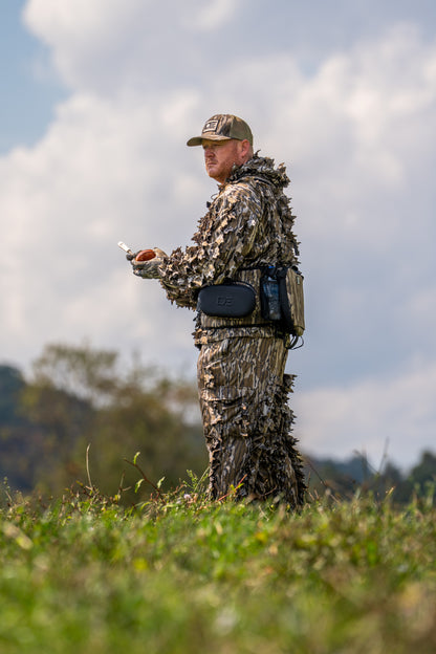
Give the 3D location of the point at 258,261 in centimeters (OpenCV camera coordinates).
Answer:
(33, -54, 1298)

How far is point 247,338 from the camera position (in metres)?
12.7

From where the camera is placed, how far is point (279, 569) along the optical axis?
24.1ft

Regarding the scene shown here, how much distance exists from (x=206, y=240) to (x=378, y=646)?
25.5 feet

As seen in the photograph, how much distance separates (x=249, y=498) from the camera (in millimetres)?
10852

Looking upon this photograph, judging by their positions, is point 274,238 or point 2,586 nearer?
point 2,586

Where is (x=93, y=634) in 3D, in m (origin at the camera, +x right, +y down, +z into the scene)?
(-0.42, 1.03, 5.30)

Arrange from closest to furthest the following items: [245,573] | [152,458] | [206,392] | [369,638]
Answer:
[369,638] < [245,573] < [206,392] < [152,458]

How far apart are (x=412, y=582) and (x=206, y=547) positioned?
4.36ft

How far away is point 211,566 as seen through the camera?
766 centimetres

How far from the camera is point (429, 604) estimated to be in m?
6.05

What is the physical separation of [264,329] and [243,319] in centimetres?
25

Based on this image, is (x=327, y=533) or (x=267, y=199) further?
(x=267, y=199)

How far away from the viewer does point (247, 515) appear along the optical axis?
33.8 feet

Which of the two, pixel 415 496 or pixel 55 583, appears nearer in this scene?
pixel 55 583

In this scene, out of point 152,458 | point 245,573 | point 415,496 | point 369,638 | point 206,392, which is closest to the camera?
point 369,638

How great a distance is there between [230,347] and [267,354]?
1.23 ft

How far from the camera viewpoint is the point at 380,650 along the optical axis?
5270 mm

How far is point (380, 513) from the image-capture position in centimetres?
930

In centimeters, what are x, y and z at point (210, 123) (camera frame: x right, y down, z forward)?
(-7, -177, 1376)

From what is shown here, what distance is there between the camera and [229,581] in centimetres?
716

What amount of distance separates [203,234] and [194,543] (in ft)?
16.4

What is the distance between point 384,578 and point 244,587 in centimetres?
61
